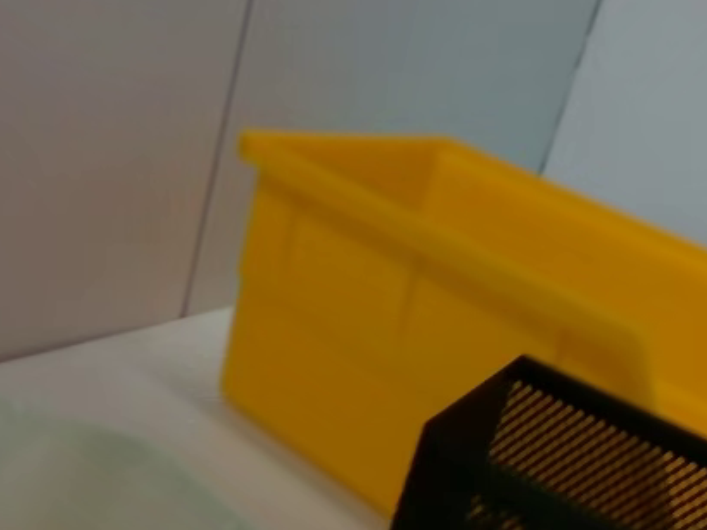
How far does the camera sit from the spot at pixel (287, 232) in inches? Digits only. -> 16.1
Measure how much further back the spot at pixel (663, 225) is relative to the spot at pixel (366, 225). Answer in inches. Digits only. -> 17.7
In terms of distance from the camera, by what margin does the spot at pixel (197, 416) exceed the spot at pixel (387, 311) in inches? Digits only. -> 2.5
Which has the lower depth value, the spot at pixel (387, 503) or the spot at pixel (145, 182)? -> spot at pixel (387, 503)
